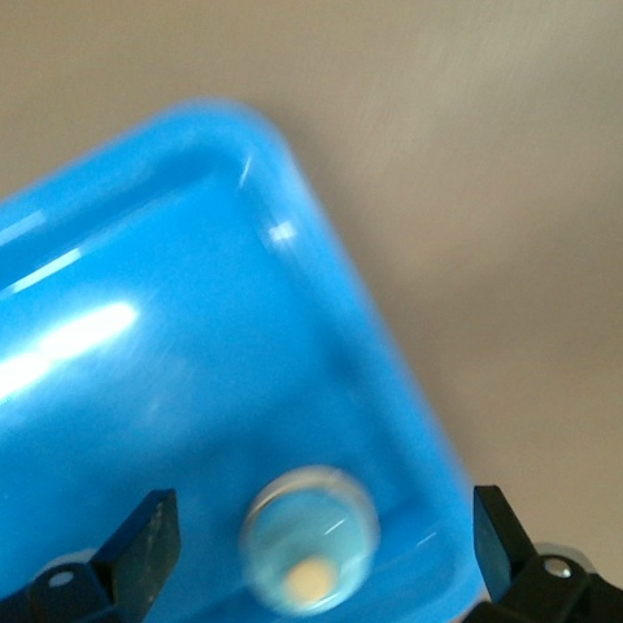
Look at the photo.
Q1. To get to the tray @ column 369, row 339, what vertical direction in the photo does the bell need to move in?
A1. up

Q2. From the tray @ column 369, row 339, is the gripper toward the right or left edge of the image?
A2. left

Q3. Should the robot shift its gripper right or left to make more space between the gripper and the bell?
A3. right

